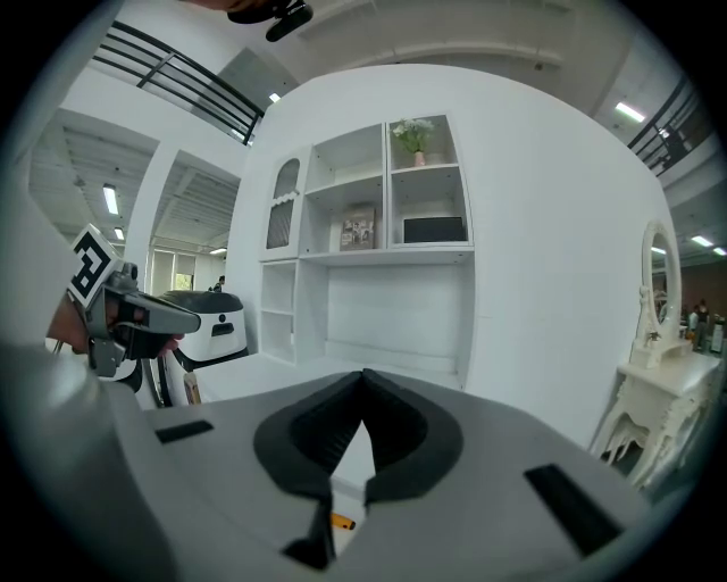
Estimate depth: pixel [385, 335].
Depth: 80.7 centimeters.

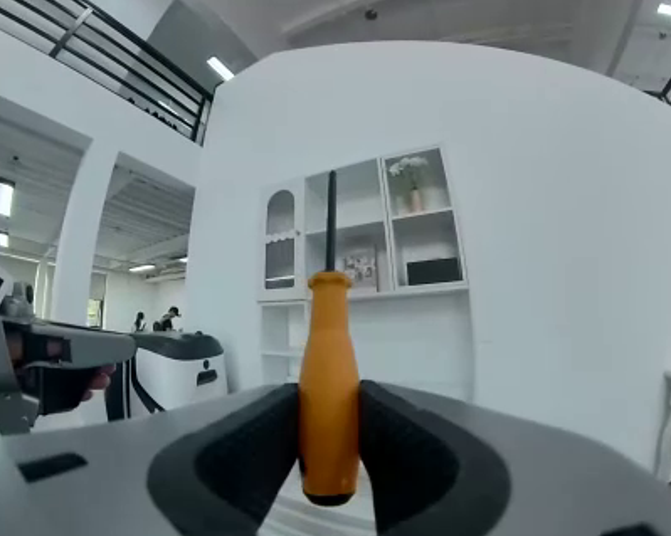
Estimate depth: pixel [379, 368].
Depth: 118.6 centimeters.

